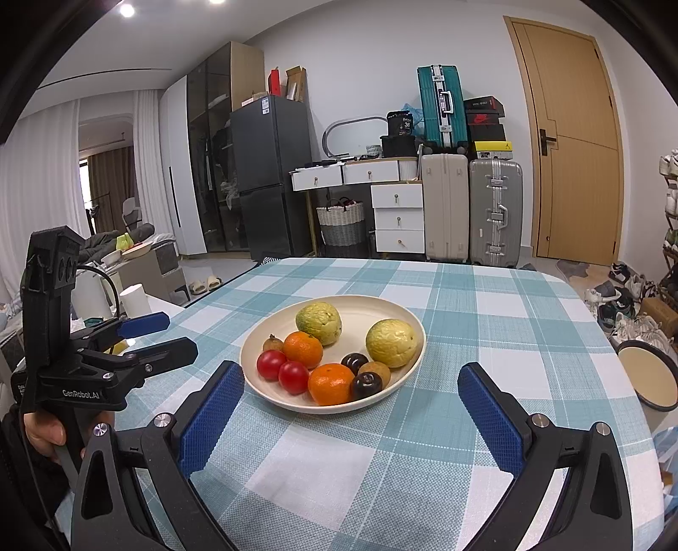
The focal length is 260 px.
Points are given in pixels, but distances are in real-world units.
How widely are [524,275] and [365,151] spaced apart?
1942mm

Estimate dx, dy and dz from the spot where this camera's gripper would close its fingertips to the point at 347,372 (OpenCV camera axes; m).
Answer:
(-0.004, 0.035, 0.100)

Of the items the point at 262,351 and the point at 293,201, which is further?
the point at 293,201

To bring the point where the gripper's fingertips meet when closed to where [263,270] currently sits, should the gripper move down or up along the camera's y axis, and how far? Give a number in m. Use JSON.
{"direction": "up", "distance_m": 0.095}

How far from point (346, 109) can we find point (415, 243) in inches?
52.41

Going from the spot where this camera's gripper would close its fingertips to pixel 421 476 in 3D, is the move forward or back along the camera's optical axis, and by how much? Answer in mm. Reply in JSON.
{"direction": "forward", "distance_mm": 25}

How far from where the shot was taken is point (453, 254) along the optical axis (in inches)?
69.44

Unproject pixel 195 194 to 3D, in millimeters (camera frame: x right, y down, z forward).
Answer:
(-1910, -1213, 2597)

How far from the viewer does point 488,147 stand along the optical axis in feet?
4.616

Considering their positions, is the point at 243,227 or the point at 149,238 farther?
the point at 243,227

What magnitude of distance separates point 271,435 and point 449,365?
19.8 cm

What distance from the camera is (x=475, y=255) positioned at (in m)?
1.659

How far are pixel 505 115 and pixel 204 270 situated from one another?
10.771 feet

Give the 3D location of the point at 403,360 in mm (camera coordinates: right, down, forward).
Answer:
(51, 66, 247)

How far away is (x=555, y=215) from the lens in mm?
1708

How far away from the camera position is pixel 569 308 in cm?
31.9

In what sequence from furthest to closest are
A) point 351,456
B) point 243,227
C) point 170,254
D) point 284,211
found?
point 243,227, point 284,211, point 170,254, point 351,456

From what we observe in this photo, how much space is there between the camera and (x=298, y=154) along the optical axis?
1992 millimetres

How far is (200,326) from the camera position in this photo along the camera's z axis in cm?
39.4

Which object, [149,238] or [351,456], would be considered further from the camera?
[149,238]

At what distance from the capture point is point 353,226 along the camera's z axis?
2018 mm

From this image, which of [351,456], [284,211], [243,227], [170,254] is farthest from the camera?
[243,227]

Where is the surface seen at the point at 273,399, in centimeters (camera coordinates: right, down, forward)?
(-6.8, 9.4, 20.8)

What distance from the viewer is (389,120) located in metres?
1.598

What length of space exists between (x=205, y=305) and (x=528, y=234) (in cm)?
238.8

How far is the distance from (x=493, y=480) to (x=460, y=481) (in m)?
0.027

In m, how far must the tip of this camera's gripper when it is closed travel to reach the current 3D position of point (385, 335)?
0.123
